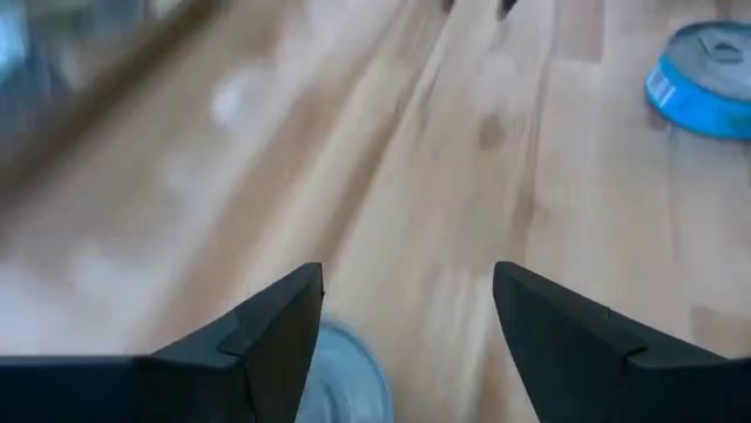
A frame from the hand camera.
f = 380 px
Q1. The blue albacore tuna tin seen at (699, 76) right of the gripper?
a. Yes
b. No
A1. a

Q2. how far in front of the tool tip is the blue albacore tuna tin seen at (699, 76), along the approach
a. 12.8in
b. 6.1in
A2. b

